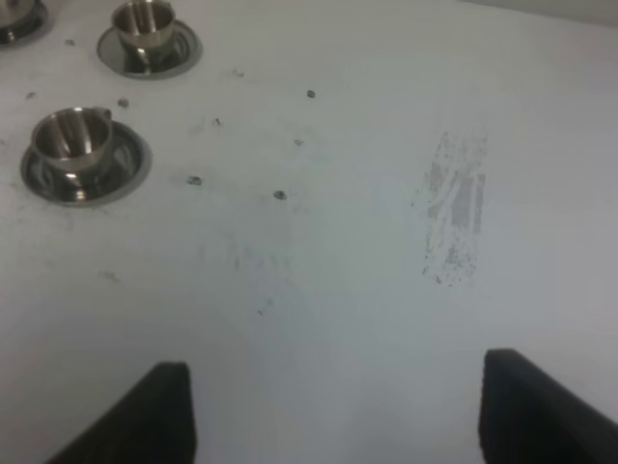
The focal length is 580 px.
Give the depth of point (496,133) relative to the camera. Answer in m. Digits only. 0.468
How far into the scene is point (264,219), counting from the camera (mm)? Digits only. 407
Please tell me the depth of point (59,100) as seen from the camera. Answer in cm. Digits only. 47.6
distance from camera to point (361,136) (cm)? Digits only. 46.2
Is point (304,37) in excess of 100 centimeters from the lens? No
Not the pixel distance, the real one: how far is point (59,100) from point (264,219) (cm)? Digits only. 20.9
